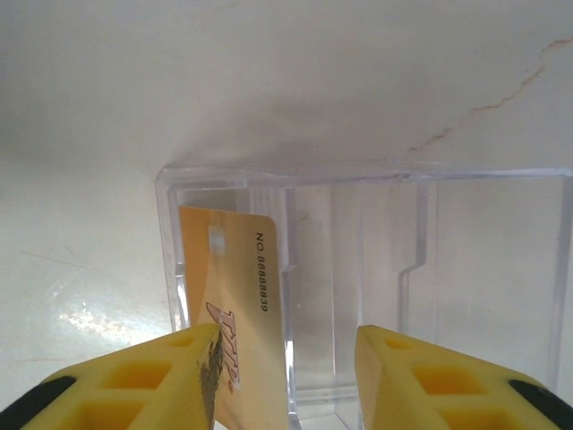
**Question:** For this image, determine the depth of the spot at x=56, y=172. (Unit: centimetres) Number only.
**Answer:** 13.8

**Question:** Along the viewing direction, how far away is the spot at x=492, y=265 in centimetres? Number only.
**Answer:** 15.2

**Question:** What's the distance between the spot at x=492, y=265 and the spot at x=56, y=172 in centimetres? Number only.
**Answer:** 18.6

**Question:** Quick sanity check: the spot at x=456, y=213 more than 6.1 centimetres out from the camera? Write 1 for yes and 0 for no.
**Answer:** 1

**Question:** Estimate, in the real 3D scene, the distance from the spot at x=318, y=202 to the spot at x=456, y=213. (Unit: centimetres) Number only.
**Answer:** 5.9

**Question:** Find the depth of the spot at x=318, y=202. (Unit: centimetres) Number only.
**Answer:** 14.5

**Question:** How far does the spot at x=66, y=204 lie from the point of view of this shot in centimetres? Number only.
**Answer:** 14.1

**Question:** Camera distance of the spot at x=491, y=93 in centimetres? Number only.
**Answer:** 14.0

